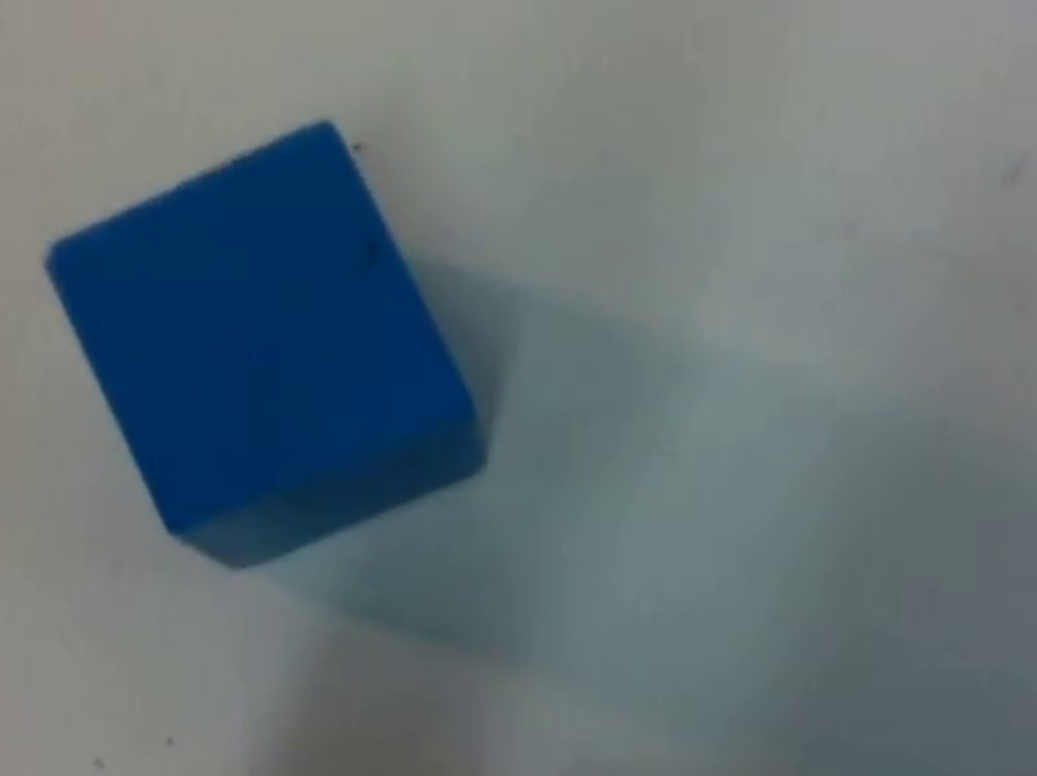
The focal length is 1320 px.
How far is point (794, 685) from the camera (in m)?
0.136
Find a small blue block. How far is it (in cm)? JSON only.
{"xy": [285, 390], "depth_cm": 11.3}
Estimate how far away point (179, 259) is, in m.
0.114
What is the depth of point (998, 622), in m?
0.136
